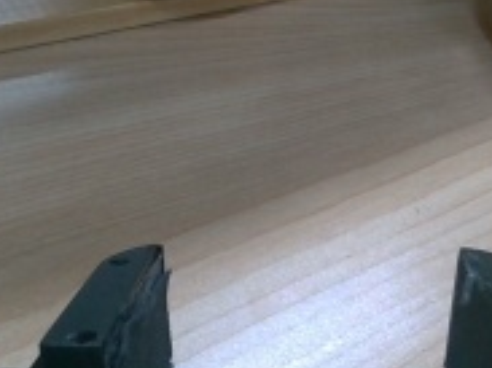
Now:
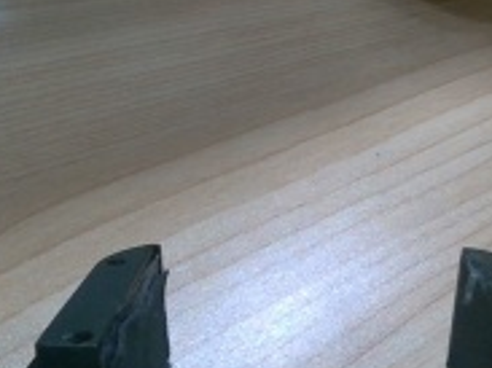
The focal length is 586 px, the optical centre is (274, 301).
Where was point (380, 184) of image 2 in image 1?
[419, 237]
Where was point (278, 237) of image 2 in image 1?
[328, 285]
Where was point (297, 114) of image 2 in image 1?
[344, 172]
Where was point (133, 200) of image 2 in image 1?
[200, 249]
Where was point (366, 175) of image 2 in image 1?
[407, 229]
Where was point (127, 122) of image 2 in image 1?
[194, 179]
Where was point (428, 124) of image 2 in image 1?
[463, 182]
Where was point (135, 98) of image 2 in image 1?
[201, 157]
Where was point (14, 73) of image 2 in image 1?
[96, 136]
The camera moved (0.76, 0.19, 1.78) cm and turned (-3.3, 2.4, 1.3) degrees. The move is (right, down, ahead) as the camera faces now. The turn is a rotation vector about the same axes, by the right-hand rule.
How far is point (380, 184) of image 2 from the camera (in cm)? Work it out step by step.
Match in image 1: (419, 237)
Lens distortion: small
Without the rotation = (419, 237) rotated by (3.3, -2.4, -1.3) degrees = (392, 200)
Disparity in y = 200 − 184 = 16 px
Pixels from centre = 200 − 301 = -101 px
Depth = (focal length × move down − pixels from centre × move ahead) ÷ disparity = (586 × 0.19 − (-101) × 1.78) ÷ 16 = (111.34 − (-179.78)) ÷ 16 = 291.12 ÷ 16 = 18.2 cm
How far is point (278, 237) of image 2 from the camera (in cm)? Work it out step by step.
Match in image 1: (328, 285)
Lens distortion: small
Without the rotation = (328, 285) rotated by (3.3, -2.4, -1.3) degrees = (303, 250)
Disparity in x = 303 − 278 = 25 px
Pixels from centre = 303 − 274 = 29 px
Depth = (focal length × move right − pixels from centre × move ahead) ÷ disparity = (586 × 0.76 − 29 × 1.78) ÷ 25 = (445.36 − 51.62) ÷ 25 = 393.74 ÷ 25 = 15.7 cm
